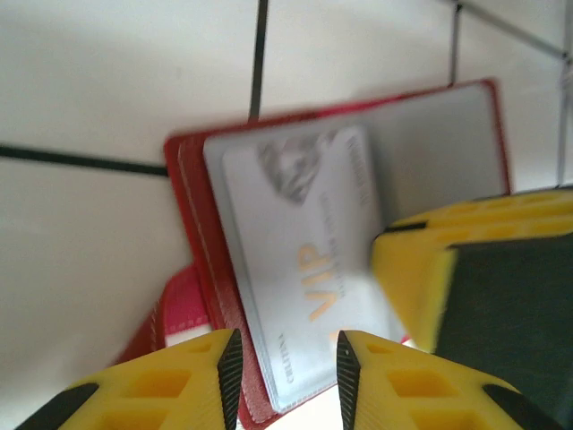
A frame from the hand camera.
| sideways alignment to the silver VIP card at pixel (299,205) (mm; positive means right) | +4 |
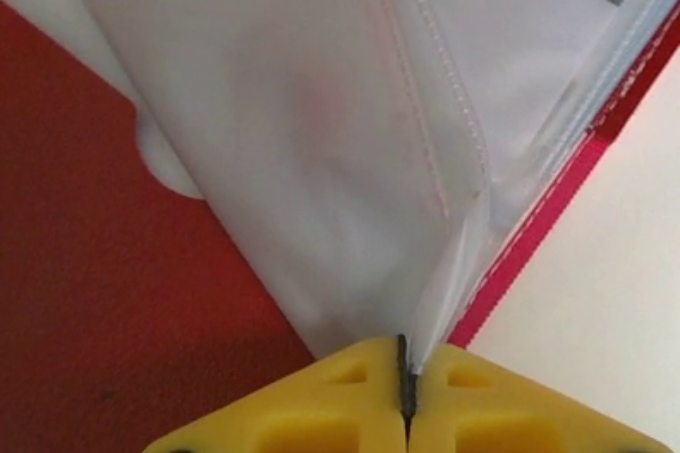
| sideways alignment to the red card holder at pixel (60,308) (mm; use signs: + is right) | -53 |
